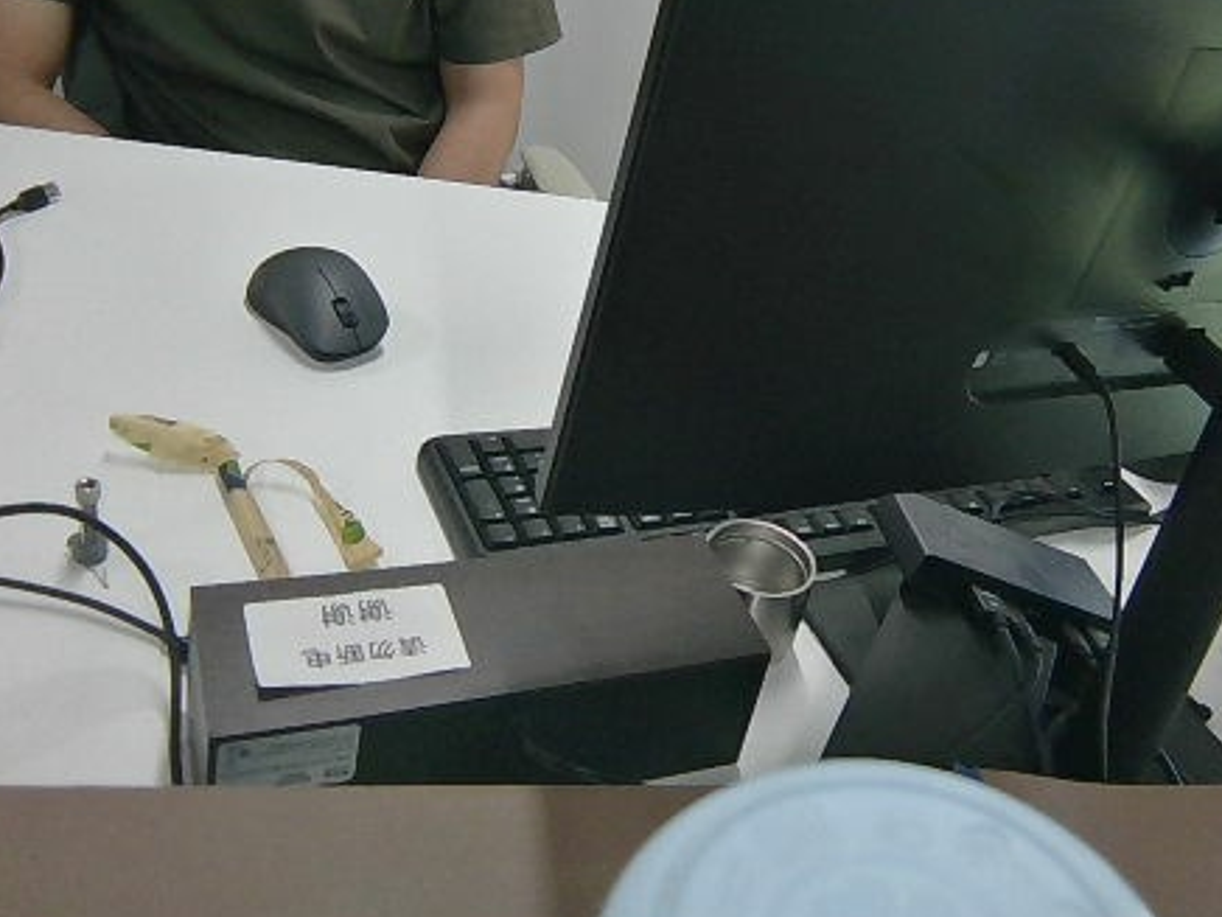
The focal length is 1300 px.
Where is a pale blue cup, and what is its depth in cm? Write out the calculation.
Position in the image: (884, 881)
Opposite edges: (618, 877), (1122, 877)
Size in pixels = 1122 − 618 = 504 px
Actual size ≈ 6.1 cm
Distance = focal length × actual size ÷ size in pixels = 1300 × 6.1 ÷ 504 = 15.7 cm
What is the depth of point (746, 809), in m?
0.16
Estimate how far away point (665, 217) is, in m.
0.44
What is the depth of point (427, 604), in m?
0.54
